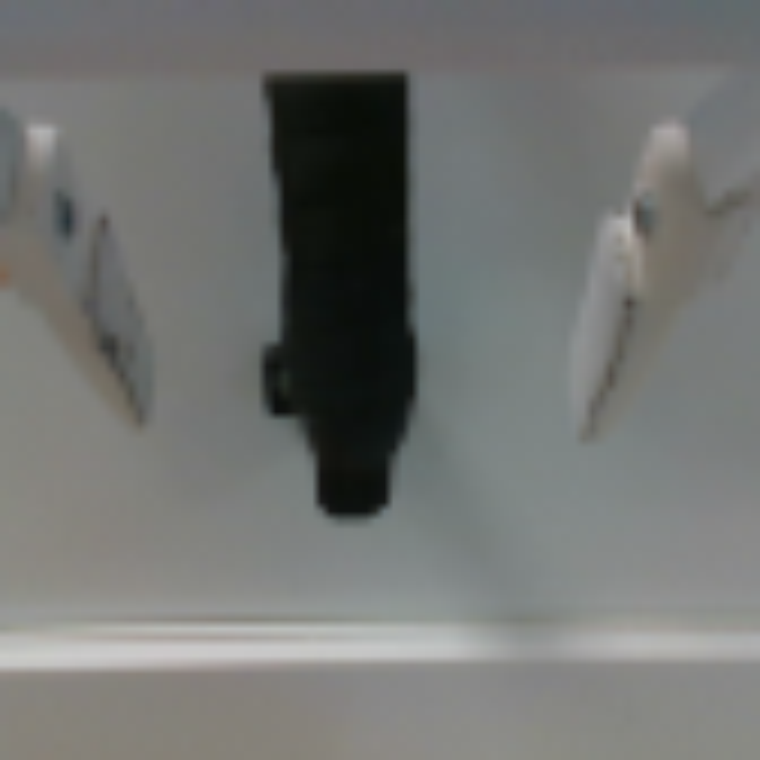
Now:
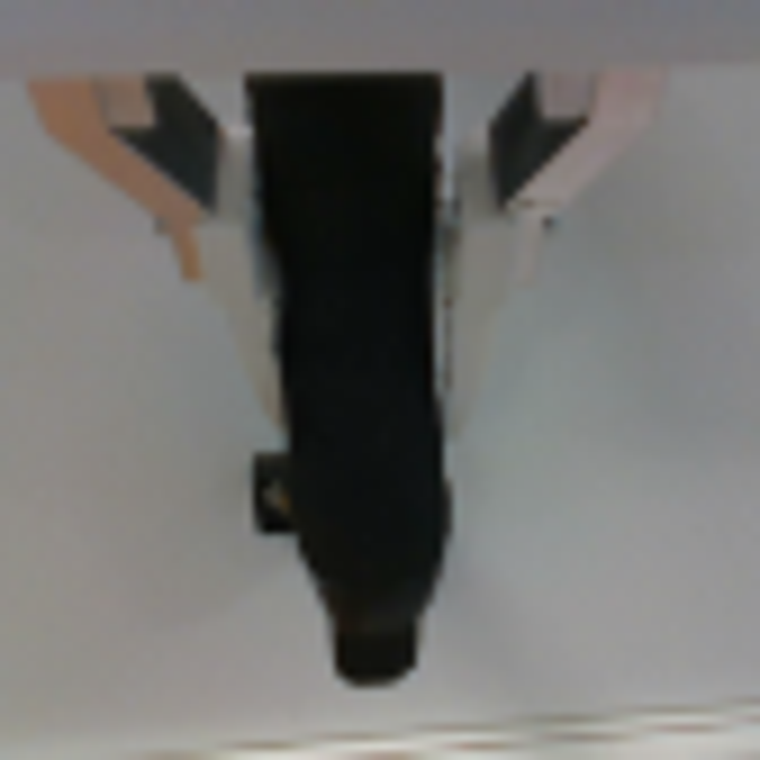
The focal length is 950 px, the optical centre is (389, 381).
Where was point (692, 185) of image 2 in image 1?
[666, 110]
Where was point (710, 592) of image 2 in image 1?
[686, 495]
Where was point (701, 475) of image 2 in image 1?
[677, 380]
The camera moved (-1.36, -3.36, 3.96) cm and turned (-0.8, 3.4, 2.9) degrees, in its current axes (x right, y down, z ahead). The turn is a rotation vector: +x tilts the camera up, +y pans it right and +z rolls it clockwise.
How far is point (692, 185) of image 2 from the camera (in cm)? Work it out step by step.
Match in image 1: (666, 110)
Lens distortion: small
Without the rotation = (666, 110) rotated by (0.8, -3.4, -2.9) degrees = (593, 88)
Shift in x = 593 − 692 = -99 px
Pixels from centre = 593 − 389 = 204 px
Depth = (focal length × move right − pixels from centre × move ahead) / shift = (950 × (-1.36) − 204 × 3.96) / (-99) = (-1292 − 807.84) / (-99) = -2099.84 / (-99) = 21.2 cm
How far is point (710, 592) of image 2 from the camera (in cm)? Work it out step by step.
Match in image 1: (686, 495)
Lens distortion: small
Without the rotation = (686, 495) rotated by (0.8, -3.4, -2.9) degrees = (630, 466)
Shift in y = 466 − 592 = -126 px
Pixels from centre = 466 − 381 = 85 px
Depth = (focal length × move down − pixels from centre × move ahead) / shift = (950 × (-3.36) − 85 × 3.96) / (-126) = (-3192 − 336.6) / (-126) = -3528.6 / (-126) = 28.0 cm
